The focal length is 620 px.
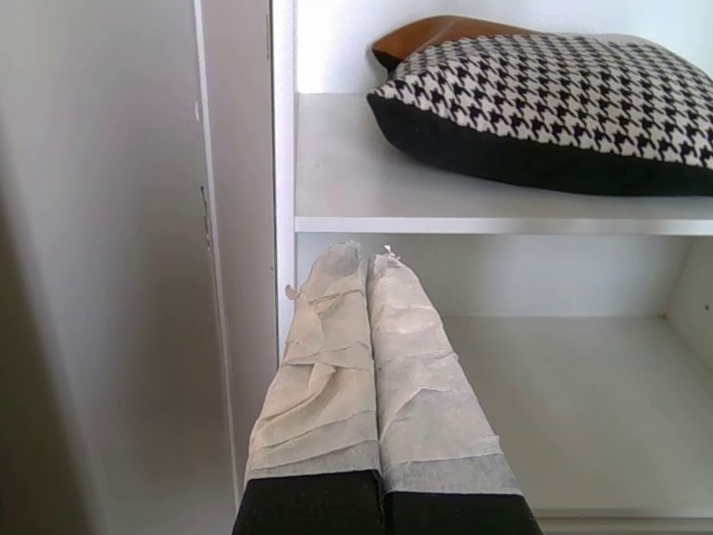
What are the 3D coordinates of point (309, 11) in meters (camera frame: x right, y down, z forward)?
(-0.075, -0.383, 0.947)

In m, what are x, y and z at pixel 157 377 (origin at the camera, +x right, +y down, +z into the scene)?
(-0.188, 0.103, 0.562)

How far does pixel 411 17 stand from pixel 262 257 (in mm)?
609

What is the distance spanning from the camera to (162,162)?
1.509ft

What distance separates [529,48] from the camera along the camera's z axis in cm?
73.3

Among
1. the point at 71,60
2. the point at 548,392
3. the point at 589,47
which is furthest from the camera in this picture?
the point at 548,392

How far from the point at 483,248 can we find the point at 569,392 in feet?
0.953

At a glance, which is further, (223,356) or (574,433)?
(574,433)

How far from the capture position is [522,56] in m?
0.714

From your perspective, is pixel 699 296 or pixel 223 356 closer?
pixel 223 356

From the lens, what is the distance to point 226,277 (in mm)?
520

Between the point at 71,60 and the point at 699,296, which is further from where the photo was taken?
the point at 699,296

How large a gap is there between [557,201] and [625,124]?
97 millimetres

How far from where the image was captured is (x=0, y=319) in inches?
20.20

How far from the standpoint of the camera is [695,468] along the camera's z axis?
958 mm

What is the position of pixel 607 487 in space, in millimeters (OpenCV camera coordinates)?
(357, 318, 920)

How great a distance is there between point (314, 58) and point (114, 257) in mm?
600

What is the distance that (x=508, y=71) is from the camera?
68.4 centimetres

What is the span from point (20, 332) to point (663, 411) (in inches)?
38.38

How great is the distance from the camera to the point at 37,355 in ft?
1.762

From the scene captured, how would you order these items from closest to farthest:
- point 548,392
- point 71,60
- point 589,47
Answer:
point 71,60 < point 589,47 < point 548,392

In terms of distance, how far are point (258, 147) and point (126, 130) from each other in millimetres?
97

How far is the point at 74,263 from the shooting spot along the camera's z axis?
494 mm
